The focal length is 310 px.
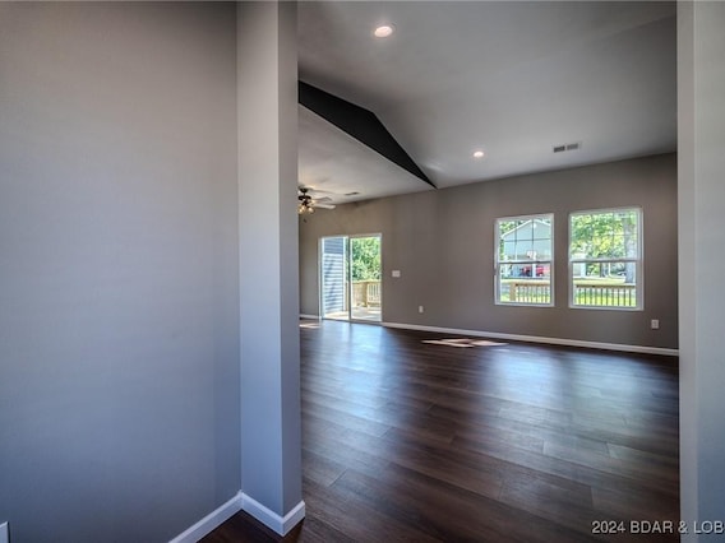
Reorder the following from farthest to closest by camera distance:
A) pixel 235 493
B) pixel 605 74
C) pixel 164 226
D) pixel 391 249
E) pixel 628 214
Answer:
pixel 391 249 → pixel 628 214 → pixel 605 74 → pixel 235 493 → pixel 164 226

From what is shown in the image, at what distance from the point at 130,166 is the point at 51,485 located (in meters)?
1.14

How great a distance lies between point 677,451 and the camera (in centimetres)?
198

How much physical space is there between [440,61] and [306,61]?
1.14 m

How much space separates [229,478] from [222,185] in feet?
4.76

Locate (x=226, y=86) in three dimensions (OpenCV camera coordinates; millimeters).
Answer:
(-665, -911, 1528)

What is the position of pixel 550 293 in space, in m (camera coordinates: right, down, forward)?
(3.11, 0.37, 5.05)

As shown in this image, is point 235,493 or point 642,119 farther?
point 642,119

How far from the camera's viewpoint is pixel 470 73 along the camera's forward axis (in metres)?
2.85

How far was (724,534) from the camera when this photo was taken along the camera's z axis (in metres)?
0.84

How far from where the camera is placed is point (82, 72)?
1.09 m

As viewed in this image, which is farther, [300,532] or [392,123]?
[392,123]

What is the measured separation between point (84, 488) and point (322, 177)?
453cm

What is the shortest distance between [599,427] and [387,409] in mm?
1619

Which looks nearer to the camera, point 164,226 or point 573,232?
point 164,226

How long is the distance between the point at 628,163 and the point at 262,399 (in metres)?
5.74

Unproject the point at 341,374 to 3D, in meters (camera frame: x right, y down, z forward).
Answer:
(-0.24, 1.20, 3.62)

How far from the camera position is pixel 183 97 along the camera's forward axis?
1373 millimetres

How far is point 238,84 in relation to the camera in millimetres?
1559

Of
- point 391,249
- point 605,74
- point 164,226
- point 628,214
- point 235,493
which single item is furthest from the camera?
point 391,249

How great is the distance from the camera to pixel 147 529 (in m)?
1.26

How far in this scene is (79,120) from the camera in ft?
3.56

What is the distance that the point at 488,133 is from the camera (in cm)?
390
